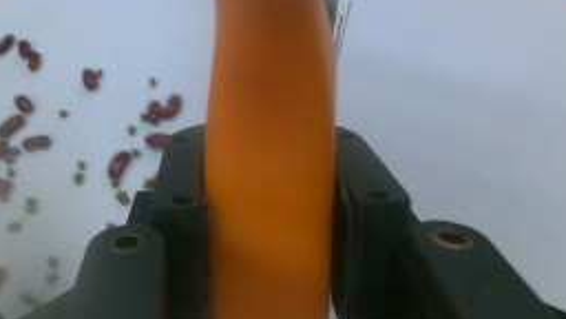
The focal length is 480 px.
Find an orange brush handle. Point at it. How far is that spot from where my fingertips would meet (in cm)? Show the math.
Where the fingertips would meet: pixel (253, 162), depth ≈ 11.2 cm
Orange brush handle: pixel (270, 111), depth ≈ 8.2 cm
Ahead = object depth - fingertip depth = 8.2 - 11.2 = -3.0 cm
Right of the fingertips ≈ 0.1 cm
Down from the fingertips ≈ -1.0 cm
Straight-line distance = √(ahead² + right² + down²) = √((-3.0)² + 0.1² + (-1.0)²) = 3.2 cm
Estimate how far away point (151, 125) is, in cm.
26.5
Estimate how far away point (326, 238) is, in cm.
8.4
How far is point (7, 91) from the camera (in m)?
0.30
